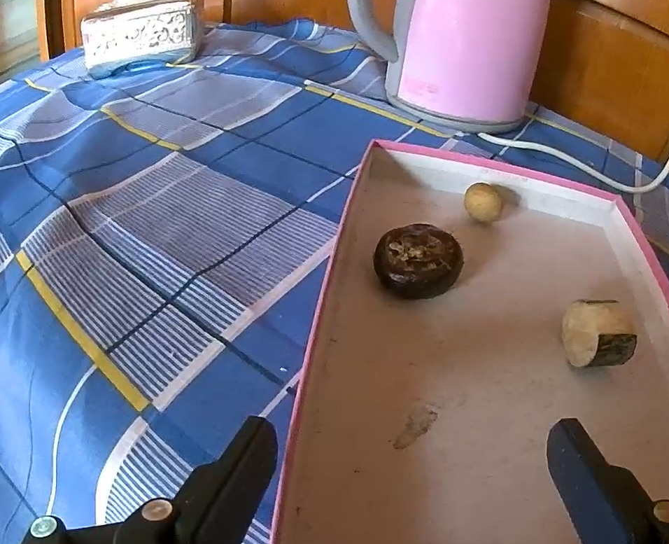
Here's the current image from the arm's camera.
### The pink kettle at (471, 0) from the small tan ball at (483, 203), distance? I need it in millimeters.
195 mm

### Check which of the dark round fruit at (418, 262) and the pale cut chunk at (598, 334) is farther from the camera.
the dark round fruit

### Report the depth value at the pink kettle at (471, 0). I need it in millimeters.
297 mm

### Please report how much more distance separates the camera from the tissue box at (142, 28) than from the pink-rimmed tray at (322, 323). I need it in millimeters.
308 mm

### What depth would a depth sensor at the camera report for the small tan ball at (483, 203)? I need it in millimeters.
254 mm

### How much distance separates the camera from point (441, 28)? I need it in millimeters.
323 mm

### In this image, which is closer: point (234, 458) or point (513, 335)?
point (234, 458)

